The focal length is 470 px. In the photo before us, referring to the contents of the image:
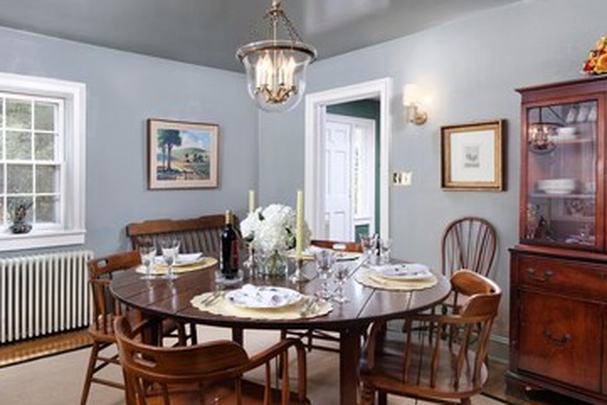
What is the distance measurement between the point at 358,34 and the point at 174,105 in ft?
6.35

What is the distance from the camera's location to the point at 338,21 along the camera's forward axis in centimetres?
365

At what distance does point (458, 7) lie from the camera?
3.46 meters

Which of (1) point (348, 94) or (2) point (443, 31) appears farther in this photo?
(1) point (348, 94)

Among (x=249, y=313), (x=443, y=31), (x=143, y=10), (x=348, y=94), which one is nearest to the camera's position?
(x=249, y=313)

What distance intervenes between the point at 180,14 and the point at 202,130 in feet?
5.47

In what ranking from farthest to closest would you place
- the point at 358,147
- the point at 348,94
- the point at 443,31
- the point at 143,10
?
the point at 358,147 → the point at 348,94 → the point at 443,31 → the point at 143,10

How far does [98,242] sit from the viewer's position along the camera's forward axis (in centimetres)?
410

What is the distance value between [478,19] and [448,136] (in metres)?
0.90

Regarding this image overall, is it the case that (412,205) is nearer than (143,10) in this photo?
No

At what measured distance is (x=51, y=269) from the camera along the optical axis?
143 inches

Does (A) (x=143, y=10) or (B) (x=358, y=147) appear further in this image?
(B) (x=358, y=147)

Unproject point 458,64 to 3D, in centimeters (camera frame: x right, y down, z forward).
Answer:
(118, -109, 381)

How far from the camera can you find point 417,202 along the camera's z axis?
412 cm

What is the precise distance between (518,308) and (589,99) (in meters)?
1.28

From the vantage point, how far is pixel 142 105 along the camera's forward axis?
4364mm

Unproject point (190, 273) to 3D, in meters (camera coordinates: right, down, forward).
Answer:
(-0.62, 0.38, 2.47)

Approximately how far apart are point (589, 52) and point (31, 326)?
4.42 m

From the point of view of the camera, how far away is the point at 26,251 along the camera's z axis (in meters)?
3.65

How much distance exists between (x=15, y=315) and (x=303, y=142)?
312 cm

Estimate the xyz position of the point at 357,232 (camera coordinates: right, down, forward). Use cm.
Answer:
(69, 40, 657)

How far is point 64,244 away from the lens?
12.6ft

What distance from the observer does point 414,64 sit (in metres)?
4.07
